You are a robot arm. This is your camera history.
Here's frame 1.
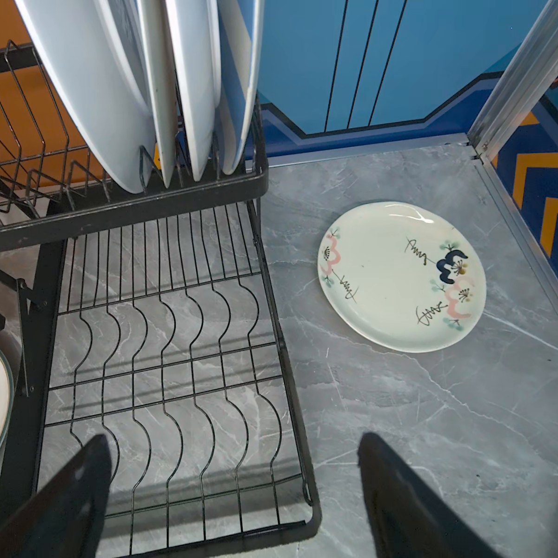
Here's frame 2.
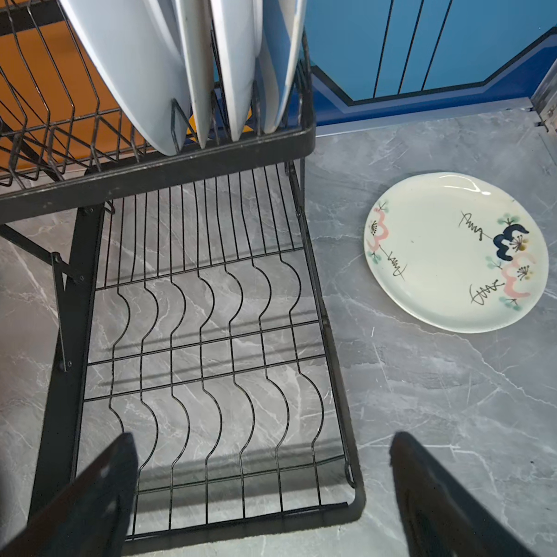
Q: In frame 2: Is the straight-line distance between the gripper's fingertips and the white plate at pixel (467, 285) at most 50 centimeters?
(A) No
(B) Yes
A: (B) Yes
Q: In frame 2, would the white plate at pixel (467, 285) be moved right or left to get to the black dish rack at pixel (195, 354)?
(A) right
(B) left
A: (B) left
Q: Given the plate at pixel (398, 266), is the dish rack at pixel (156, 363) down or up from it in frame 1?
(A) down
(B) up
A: (A) down
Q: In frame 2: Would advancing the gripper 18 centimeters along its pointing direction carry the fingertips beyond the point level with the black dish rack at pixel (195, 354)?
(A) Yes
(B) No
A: (B) No
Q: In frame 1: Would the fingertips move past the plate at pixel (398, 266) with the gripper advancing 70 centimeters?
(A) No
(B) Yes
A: (B) Yes
